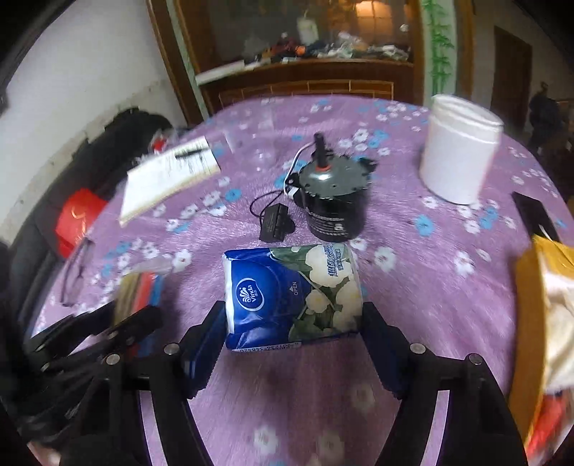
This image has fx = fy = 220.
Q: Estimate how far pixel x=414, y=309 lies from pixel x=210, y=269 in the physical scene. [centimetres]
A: Around 17.4 cm
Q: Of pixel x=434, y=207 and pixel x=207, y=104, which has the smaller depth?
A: Pixel x=434, y=207
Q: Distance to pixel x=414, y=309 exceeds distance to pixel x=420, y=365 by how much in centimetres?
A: Around 7.6 cm
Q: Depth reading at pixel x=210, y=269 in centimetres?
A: Around 19.2 cm
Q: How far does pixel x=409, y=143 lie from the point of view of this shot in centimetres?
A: Around 28.5 cm
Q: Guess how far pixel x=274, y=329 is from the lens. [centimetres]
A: Around 10.1 cm
